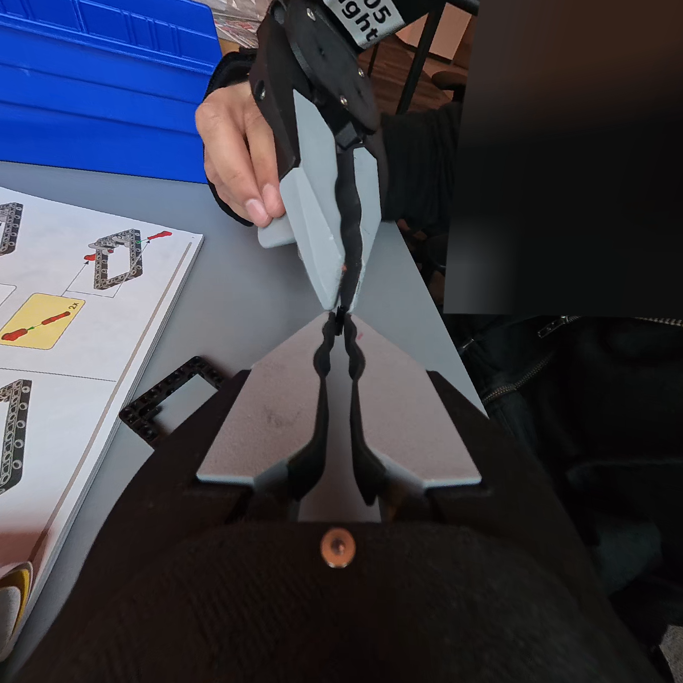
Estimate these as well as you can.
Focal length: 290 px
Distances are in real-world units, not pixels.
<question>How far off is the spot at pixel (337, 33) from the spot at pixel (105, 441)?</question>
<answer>Around 26.2 centimeters.</answer>
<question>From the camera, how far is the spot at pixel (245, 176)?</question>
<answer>Around 15.7 centimeters.</answer>
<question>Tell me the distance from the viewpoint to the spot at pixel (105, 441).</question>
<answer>Around 16.0 centimeters.</answer>
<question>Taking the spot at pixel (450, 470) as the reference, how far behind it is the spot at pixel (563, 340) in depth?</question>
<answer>Around 18.3 centimeters.</answer>
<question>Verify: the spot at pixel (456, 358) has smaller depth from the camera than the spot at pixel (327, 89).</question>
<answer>No.</answer>
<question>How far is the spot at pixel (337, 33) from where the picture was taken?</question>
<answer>Around 16.6 centimeters.</answer>
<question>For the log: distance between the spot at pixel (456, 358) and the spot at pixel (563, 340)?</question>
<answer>Around 8.7 centimeters.</answer>
